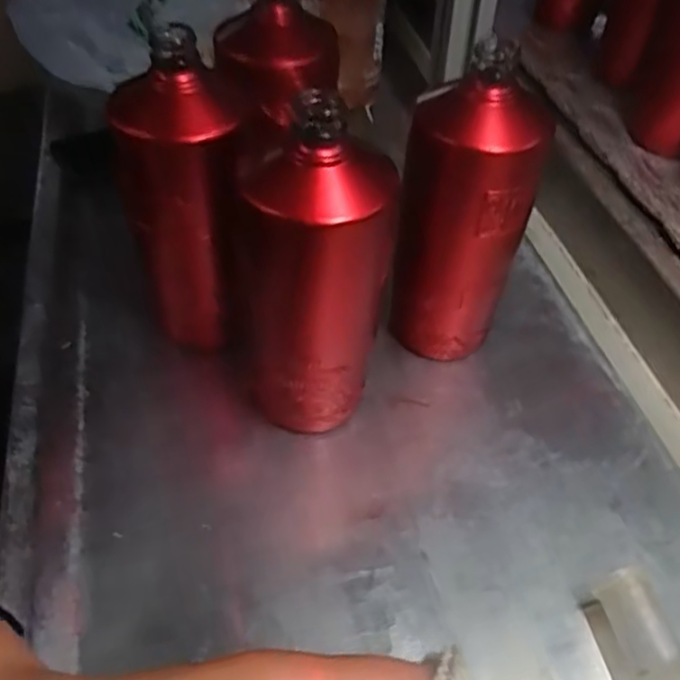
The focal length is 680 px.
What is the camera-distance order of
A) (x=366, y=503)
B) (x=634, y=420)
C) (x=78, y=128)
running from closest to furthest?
(x=366, y=503) → (x=634, y=420) → (x=78, y=128)

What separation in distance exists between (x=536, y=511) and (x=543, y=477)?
0.03 meters

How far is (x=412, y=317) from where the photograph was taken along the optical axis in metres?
0.49

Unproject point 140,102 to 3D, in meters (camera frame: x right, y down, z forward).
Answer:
(-0.120, -0.143, 0.408)

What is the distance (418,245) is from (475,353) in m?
0.10

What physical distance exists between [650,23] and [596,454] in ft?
1.55

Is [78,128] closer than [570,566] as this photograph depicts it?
No

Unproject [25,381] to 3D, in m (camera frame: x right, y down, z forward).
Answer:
(-0.209, 0.027, 0.449)

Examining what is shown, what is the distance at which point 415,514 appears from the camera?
417 millimetres

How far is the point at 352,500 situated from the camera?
42.0cm

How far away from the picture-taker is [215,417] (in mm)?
455

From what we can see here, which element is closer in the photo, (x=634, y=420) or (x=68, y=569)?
(x=68, y=569)

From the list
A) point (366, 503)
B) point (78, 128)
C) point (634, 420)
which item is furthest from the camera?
point (78, 128)

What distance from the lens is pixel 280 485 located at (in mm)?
422

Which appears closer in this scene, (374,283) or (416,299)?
(374,283)

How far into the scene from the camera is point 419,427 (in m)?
0.46

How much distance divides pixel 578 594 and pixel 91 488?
294mm

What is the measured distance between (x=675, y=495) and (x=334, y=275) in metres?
0.27

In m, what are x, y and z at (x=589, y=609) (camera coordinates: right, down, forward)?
(0.144, 0.155, 0.390)

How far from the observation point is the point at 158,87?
0.36 meters

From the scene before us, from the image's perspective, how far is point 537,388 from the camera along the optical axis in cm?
48.7

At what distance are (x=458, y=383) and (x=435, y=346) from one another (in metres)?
0.03

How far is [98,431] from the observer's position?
0.44 meters
